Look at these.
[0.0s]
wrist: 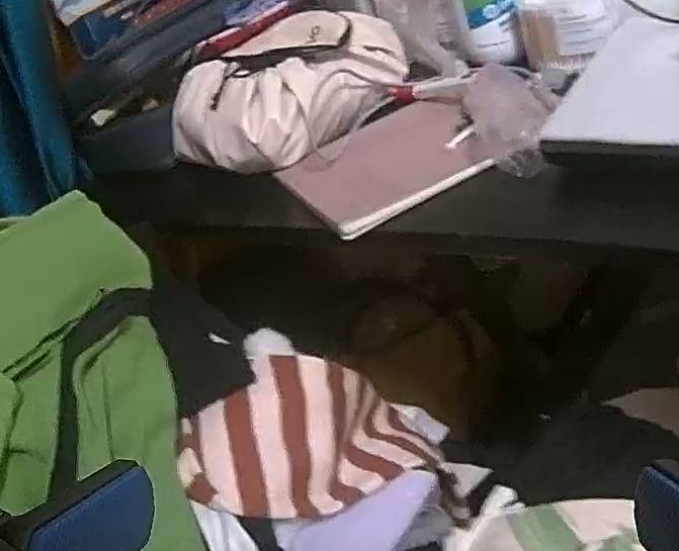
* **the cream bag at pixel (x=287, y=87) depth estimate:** 70.4 cm
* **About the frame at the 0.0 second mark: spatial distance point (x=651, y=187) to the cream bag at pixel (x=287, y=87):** 35.3 cm
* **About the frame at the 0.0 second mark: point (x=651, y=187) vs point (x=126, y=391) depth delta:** 7.5 cm
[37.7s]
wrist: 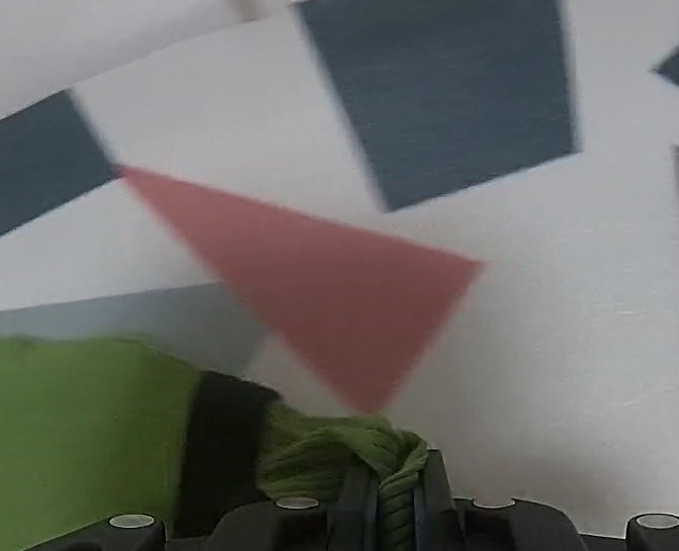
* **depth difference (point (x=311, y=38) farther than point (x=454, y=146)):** 4.6 cm
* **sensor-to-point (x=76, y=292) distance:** 22.9 cm
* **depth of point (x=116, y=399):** 17.2 cm
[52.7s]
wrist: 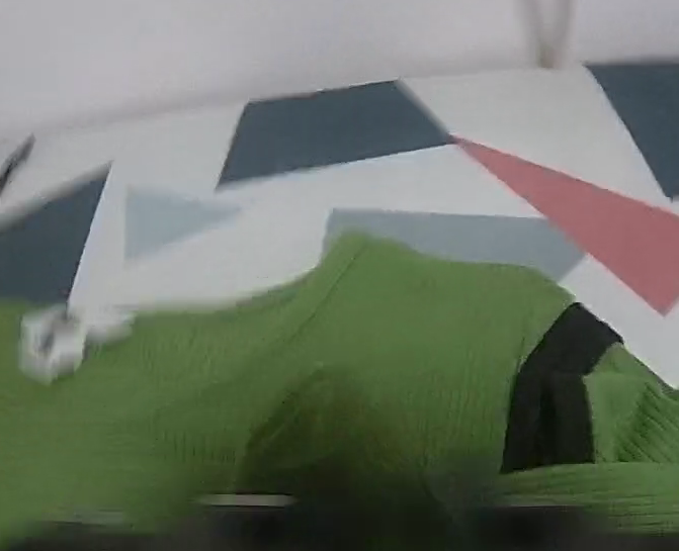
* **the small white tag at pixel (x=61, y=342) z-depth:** 27.3 cm
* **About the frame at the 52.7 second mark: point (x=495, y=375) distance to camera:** 20.0 cm
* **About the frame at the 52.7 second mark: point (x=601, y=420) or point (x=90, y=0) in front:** point (x=601, y=420)
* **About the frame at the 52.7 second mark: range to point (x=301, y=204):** 31.5 cm
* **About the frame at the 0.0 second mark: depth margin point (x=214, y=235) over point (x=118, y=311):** 24.2 cm
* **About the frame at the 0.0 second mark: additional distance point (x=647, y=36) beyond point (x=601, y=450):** 8.6 cm
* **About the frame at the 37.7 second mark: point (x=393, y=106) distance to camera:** 24.1 cm
